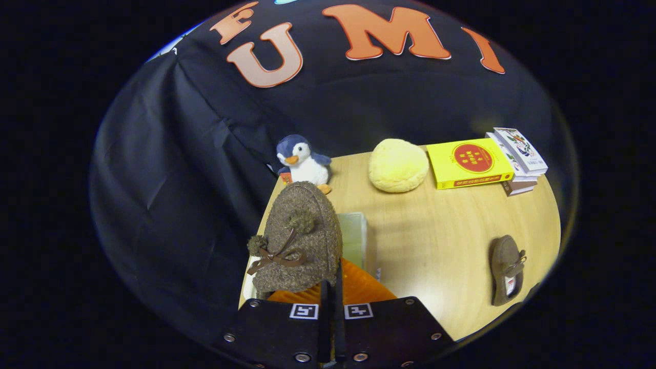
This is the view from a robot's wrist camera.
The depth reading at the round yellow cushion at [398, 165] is 379 millimetres.
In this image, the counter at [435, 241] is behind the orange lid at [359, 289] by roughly 239 millimetres.
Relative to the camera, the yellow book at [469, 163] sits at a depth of 357 millimetres.
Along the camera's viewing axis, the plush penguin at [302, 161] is 467 millimetres out.
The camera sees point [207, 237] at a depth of 624 millimetres.
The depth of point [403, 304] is 61 millimetres.
